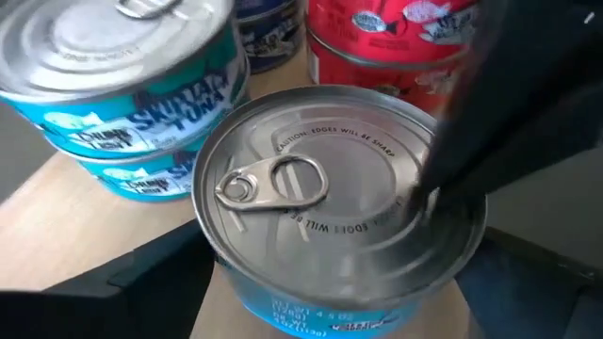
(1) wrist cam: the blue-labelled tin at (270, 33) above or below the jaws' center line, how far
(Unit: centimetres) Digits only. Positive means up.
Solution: 6.9
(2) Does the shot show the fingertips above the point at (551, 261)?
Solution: yes
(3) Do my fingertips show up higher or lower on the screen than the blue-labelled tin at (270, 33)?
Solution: lower
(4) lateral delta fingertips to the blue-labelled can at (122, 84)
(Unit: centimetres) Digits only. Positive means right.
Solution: -6.0
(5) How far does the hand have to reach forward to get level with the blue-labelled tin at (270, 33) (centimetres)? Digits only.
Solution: 7.6
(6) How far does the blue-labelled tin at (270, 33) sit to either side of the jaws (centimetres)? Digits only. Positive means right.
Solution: -2.8
